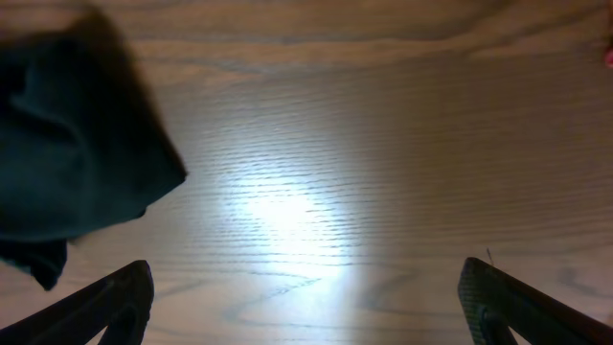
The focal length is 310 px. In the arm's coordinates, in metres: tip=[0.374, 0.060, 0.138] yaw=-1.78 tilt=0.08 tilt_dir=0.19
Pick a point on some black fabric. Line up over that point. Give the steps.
Black fabric: pixel (90, 166)
Where the gripper would land: (310, 147)
Gap right in the picture: about -0.139 m
Gap up in the picture: about -0.001 m
Picture right, in the arm's axes = (cos(yaw), sin(yaw)) = (cos(-1.78), sin(-1.78)) = (-0.208, -0.978)
Picture up, in the arm's axes = (-sin(yaw), cos(yaw)) = (0.978, -0.208)
Move = gap right * picture right + gap up * picture up = -0.139 * (-0.208, -0.978) + (-0.001) * (0.978, -0.208) = (0.028, 0.136) m
Target = tip + move = (0.374, 0.060) + (0.028, 0.136) = (0.402, 0.196) m
Length of the move = sqrt(0.028^2 + 0.136^2) = 0.139 m
Lined up already (within 0.02 m)? 0.139 >= 0.02, so no
